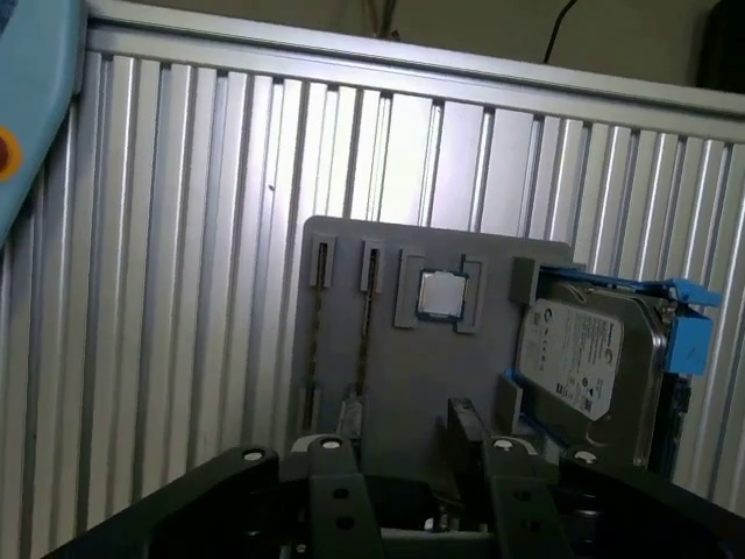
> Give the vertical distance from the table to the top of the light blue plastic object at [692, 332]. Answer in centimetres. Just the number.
16.4
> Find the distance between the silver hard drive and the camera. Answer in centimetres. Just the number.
25.9
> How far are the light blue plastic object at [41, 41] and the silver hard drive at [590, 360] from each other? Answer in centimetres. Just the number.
38.9
